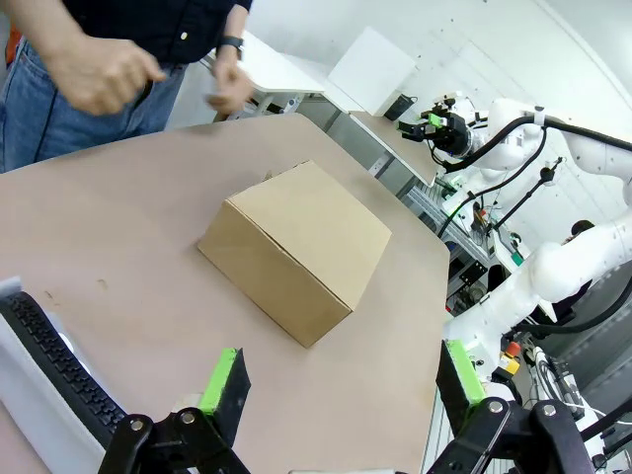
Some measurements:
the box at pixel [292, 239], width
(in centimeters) Somewhere near 17.5 cm.
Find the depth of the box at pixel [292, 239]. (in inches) 15.3 in or so.
